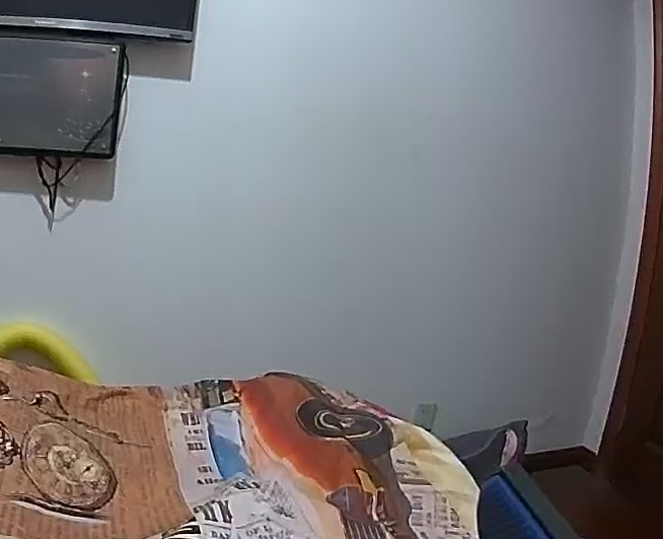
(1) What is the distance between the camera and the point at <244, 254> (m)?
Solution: around 1.654 m
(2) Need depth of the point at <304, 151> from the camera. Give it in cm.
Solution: around 167.8 cm
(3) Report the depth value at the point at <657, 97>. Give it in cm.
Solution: around 208.2 cm
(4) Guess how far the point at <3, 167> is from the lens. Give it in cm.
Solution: around 136.6 cm
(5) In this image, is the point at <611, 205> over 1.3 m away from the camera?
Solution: yep
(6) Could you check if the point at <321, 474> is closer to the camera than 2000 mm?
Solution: yep
